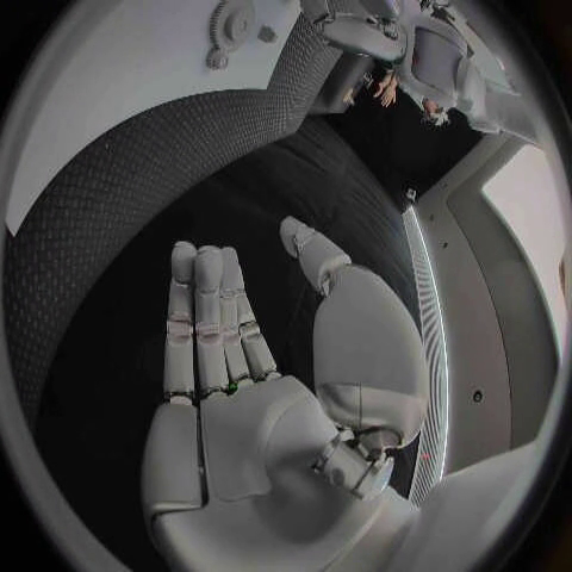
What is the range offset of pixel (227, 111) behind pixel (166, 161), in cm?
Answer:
3.7 centimetres
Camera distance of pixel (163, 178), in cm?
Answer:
17.2 centimetres
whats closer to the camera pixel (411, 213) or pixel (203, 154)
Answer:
Pixel (203, 154)
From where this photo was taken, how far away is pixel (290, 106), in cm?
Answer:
36.3 centimetres
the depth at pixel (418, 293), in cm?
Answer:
149.8 centimetres
